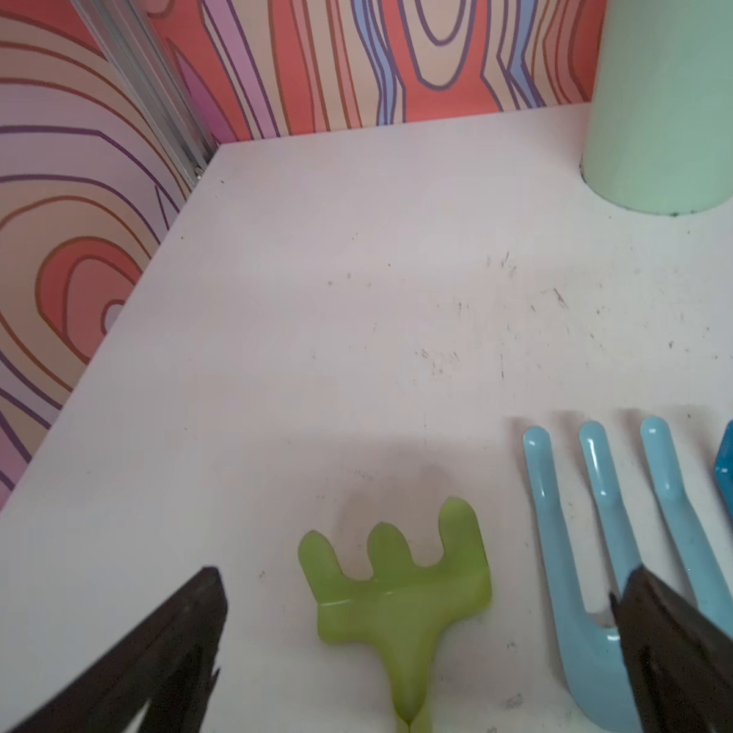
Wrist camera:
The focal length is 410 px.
Depth-wise, along the approach, the light blue fork located at (590, 645) lies in front of the fingers by 2.6 centimeters.
To grasp the light blue fork located at (590, 645), the jaws have to slide right.
